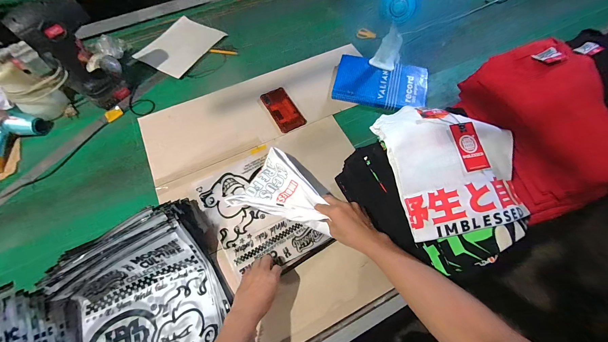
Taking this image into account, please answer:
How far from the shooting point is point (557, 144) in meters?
0.426

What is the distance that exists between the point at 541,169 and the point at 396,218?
252 millimetres

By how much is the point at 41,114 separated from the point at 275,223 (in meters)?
0.794

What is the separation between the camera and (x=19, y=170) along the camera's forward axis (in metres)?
0.736

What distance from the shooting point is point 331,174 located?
715mm

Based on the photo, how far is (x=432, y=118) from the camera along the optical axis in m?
0.476

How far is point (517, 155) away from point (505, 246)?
0.169 m

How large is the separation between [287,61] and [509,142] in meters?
0.724

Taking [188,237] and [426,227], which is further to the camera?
[188,237]

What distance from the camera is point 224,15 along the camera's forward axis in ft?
3.359

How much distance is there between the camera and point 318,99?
82.8 cm

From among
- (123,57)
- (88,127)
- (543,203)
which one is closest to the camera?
(543,203)

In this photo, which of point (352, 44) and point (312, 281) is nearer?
point (312, 281)

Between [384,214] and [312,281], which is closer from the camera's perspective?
[384,214]

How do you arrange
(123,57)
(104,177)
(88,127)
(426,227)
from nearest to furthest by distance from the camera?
1. (426,227)
2. (104,177)
3. (88,127)
4. (123,57)

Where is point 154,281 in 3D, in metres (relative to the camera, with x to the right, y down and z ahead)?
(-0.324, 0.239, 0.566)

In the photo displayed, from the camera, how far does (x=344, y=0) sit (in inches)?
41.31

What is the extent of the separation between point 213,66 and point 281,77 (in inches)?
10.11

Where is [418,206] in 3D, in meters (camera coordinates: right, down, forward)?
(0.194, 0.060, 0.446)

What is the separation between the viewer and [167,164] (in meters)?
0.731

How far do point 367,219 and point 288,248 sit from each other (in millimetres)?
218

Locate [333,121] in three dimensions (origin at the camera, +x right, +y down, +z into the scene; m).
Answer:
(0.088, -0.146, 0.775)

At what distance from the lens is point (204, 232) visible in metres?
0.629
